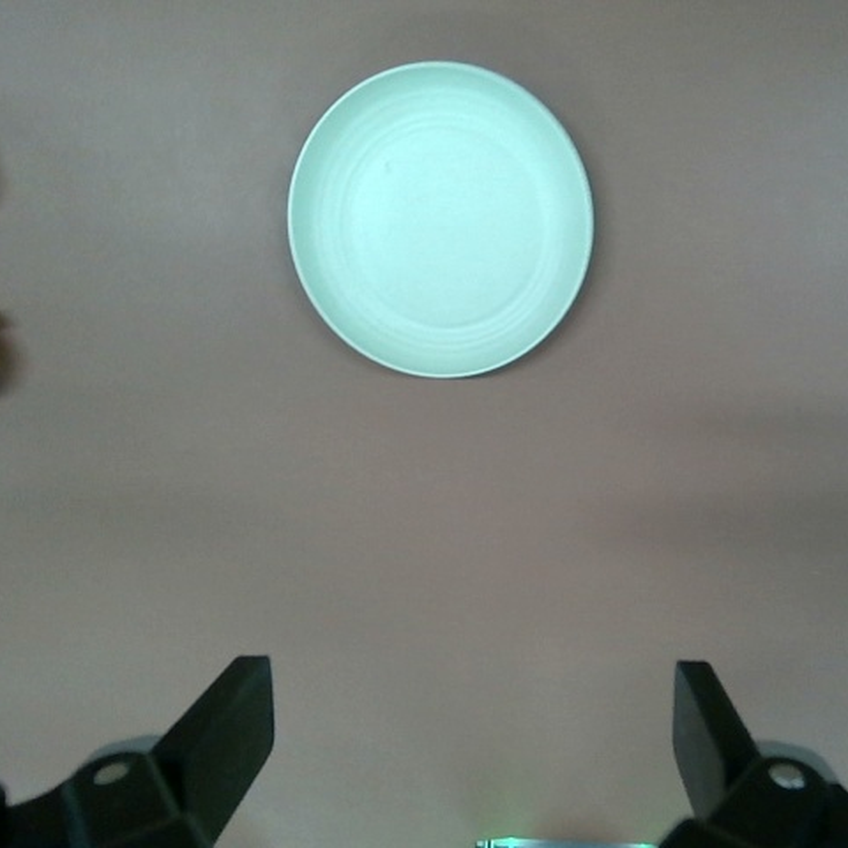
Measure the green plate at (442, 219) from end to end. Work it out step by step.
Physical span ≈ 22.9 cm
Opposite edges: (439, 62), (439, 377)
Span in the image = 377 − 62 = 315 px
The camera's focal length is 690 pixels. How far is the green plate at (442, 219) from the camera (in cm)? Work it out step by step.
Depth = focal length × physical span ÷ span in the image = 690 × 22.9 ÷ 315 = 50.2 cm
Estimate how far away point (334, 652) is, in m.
0.622
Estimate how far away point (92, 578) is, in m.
0.609
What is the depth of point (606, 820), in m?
0.659
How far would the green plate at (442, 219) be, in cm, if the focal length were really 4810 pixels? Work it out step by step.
Depth = focal length × physical span ÷ span in the image = 4810 × 22.9 ÷ 315 = 349.7 cm
